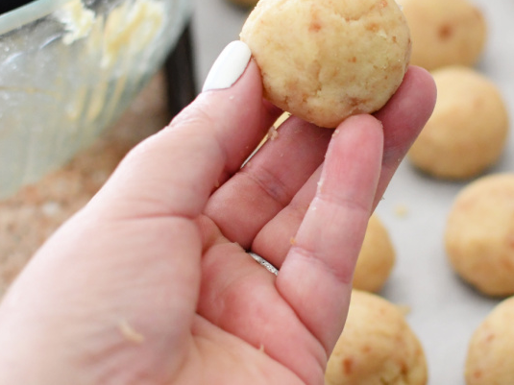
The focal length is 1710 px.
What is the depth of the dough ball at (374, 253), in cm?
43.4
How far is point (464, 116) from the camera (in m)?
0.467
